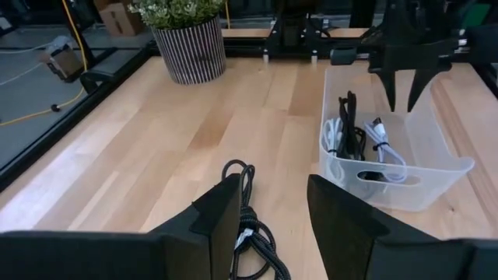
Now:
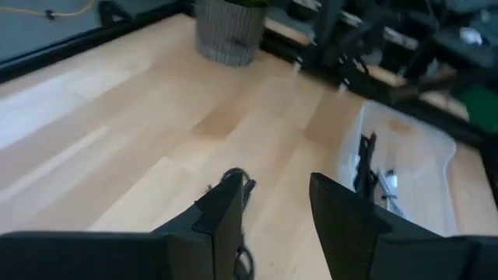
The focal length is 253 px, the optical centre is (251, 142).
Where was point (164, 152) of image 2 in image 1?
[170, 173]
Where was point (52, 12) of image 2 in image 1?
[57, 105]
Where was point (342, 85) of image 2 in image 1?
[313, 57]
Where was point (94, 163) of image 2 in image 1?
[115, 203]
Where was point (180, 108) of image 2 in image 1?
[173, 133]
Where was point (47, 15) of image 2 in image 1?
[54, 109]
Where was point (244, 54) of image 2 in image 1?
[212, 67]
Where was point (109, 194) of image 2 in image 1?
[134, 223]
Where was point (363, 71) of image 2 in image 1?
[326, 36]
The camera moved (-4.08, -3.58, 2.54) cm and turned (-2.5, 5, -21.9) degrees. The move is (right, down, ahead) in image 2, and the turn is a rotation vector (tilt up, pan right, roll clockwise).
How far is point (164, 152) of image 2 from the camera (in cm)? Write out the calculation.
Same point in image 1: (170, 173)
Lens distortion: small
Corrected for the turn = (170, 173) rotated by (2.5, -5, 21.9) degrees = (142, 125)
Parallax in y = 125 - 152 = -27 px
Pixels from centre = 125 - 142 = -17 px
Depth = (focal length * move down - pixels from centre * move ahead) / parallax = (253 * (-3.58) - (-17) * 2.54) / (-27) = (-905.74 - (-43.18)) / (-27) = -862.56 / (-27) = 31.9 cm
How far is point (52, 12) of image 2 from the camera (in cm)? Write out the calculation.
Same point in image 1: (57, 105)
Lens distortion: small
Corrected for the turn = (57, 105) rotated by (2.5, -5, 21.9) degrees = (50, 10)
Parallax in x = 50 - 52 = -2 px, too small to triangulate
Estimated depth: about 228.5 cm
